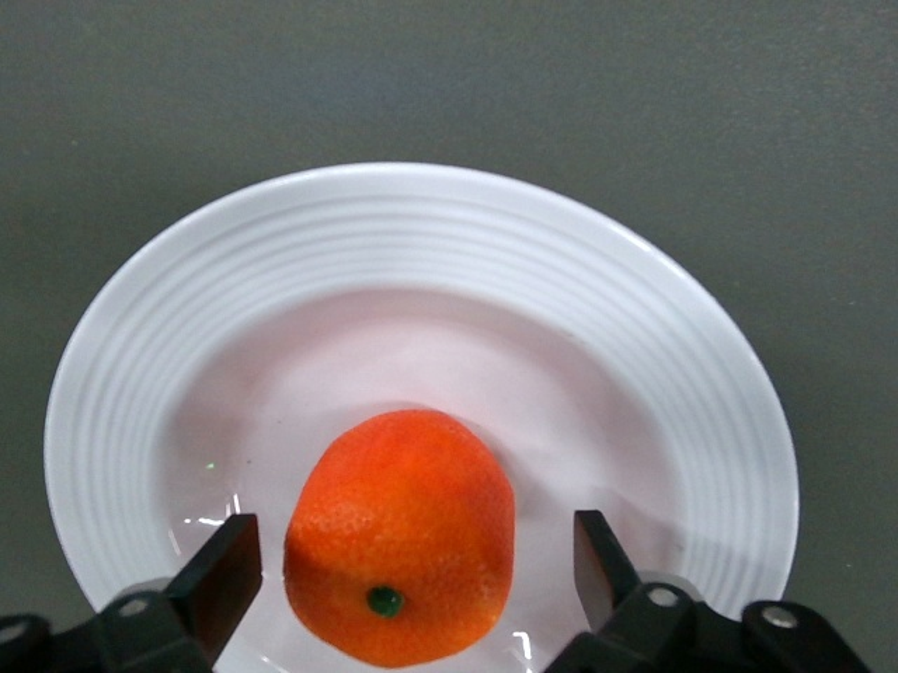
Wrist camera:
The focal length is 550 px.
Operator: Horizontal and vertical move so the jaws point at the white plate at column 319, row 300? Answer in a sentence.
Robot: Move 1.0 in left and 2.9 in up.
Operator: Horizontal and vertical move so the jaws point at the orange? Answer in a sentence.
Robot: Move 0.1 in left and 0.7 in up.
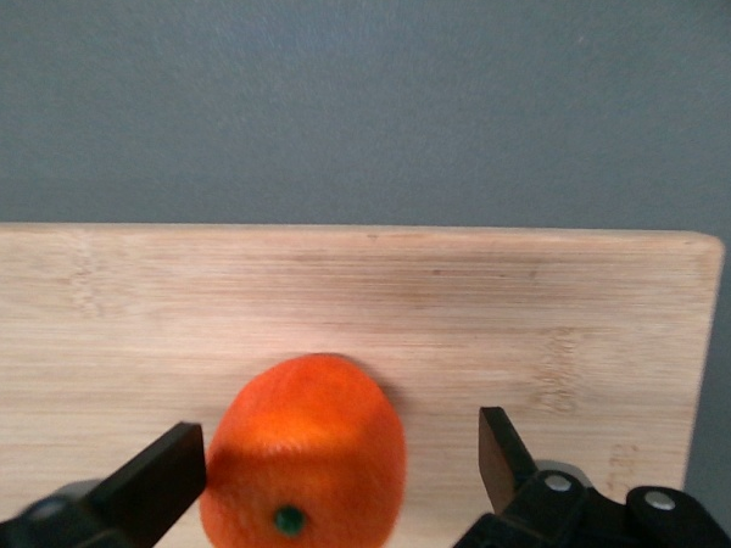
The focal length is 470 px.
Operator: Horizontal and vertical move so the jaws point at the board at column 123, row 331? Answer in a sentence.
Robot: Move 3.4 in left and 1.3 in up.
